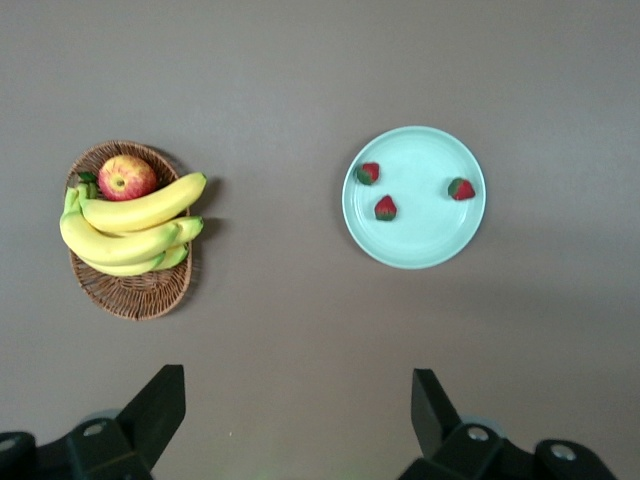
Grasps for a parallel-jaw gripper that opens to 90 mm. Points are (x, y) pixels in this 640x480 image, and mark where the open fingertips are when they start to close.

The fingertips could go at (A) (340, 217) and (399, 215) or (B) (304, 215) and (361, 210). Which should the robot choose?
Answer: A

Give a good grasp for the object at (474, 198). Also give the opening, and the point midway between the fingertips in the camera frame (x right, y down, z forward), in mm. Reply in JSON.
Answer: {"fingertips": [[338, 206], [399, 201]], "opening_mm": 89, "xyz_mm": [67, -59, 569]}

